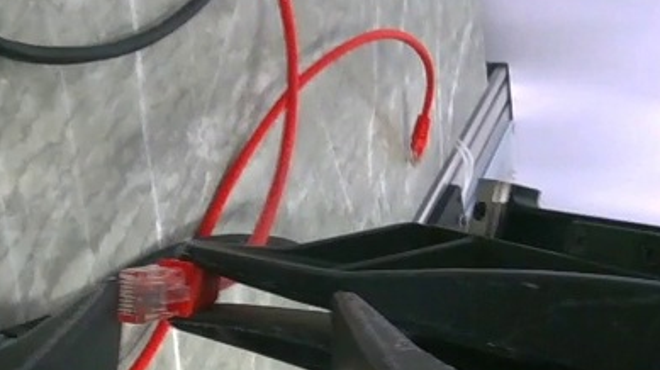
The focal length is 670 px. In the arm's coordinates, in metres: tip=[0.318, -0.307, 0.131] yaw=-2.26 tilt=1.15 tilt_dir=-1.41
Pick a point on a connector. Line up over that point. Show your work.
Connector: pixel (170, 289)
Spot straight below the gripper: (176, 296)
Offset right in the image ≈ -0.002 m
Offset up in the image ≈ 0.002 m
Image right, in the arm's axes = (cos(yaw), sin(yaw)) = (cos(-2.26), sin(-2.26)) = (-0.636, -0.772)
Image up, in the arm's axes = (-sin(yaw), cos(yaw)) = (0.772, -0.636)
Move = offset right × image right + offset up × image up = -0.002 × (-0.636, -0.772) + 0.002 × (0.772, -0.636) = (0.003, 0.000) m
Goal = tip + move = (0.318, -0.307) + (0.003, 0.000) = (0.321, -0.307) m
Distance to move = √(0.003² + 0.000²) = 0.003 m
Lined up before the move (within 0.02 m)? 0.003 < 0.02, so yes
